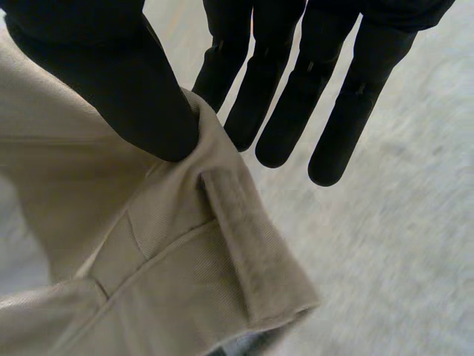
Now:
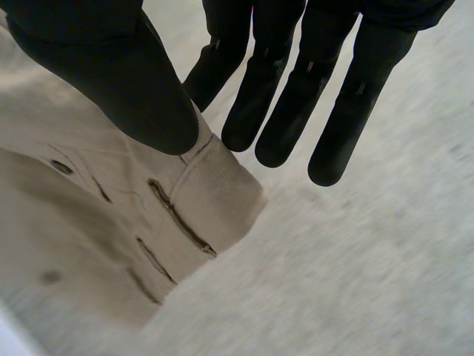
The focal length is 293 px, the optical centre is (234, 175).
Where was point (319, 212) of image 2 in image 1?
[408, 164]
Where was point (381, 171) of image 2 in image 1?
[472, 107]
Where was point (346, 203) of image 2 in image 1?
[437, 149]
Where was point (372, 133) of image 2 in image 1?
[453, 69]
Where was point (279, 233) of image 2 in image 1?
[369, 193]
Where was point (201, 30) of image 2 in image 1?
hidden
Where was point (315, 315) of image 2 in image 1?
[424, 266]
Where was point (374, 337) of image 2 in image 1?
out of view
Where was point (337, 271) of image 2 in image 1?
[440, 219]
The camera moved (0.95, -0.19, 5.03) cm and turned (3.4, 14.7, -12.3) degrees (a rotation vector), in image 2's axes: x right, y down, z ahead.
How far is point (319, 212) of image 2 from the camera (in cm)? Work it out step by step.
Same point in image 1: (408, 164)
Lens distortion: small
With the camera's turn undone = (408, 164) rotated by (-3.4, -14.7, 12.3) degrees = (316, 208)
Shift in y = 208 − 212 = -4 px, too small to triangulate
Estimated depth ≈ 56.1 cm
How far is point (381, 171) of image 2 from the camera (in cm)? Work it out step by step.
Same point in image 1: (472, 107)
Lens distortion: small
With the camera's turn undone = (472, 107) rotated by (-3.4, -14.7, 12.3) degrees = (372, 170)
Shift in x = 372 − 381 = -9 px, too small to triangulate
Estimated depth ≈ 55.8 cm
